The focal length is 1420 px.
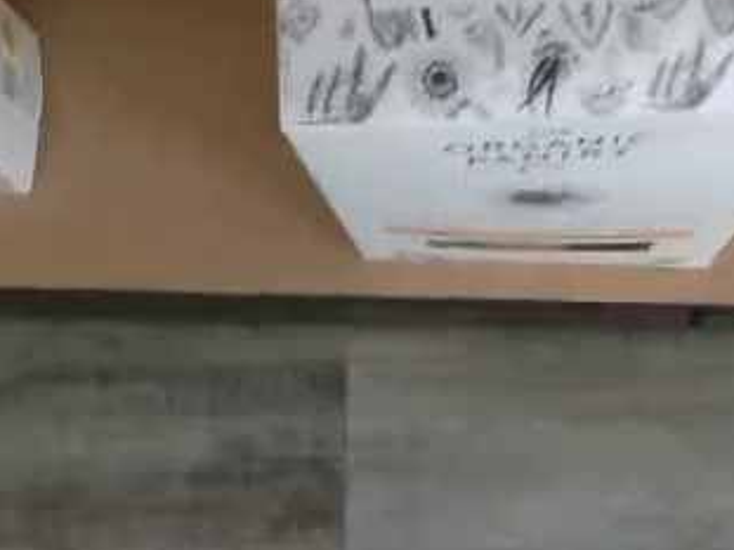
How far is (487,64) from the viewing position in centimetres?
30.7

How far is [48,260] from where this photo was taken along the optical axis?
19.75 inches

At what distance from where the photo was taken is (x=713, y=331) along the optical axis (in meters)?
0.55

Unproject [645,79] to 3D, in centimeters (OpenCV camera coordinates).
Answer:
(6.0, -4.2, 30.4)

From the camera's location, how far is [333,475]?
55.2cm

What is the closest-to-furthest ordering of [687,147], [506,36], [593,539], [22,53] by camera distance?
[506,36]
[687,147]
[22,53]
[593,539]

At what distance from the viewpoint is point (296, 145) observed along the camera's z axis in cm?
32.7

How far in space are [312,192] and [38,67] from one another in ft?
0.34

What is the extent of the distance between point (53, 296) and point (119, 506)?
0.09 m

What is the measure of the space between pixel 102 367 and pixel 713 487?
244 mm

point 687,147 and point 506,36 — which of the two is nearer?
point 506,36

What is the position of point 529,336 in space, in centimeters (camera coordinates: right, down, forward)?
(6.4, 2.4, 55.4)

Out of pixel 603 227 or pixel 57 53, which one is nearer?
pixel 603 227

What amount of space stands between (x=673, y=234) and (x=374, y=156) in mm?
127

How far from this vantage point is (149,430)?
1.848ft

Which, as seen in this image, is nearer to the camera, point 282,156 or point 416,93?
point 416,93

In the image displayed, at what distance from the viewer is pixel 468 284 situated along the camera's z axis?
0.49 meters

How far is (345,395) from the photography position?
558 mm

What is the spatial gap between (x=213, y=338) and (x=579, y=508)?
15.9 cm

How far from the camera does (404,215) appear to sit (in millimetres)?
406

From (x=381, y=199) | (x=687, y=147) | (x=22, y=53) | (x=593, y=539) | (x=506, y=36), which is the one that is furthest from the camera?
(x=593, y=539)

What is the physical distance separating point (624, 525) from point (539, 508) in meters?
0.03

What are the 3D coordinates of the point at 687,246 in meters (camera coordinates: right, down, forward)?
(0.101, -0.009, 0.442)
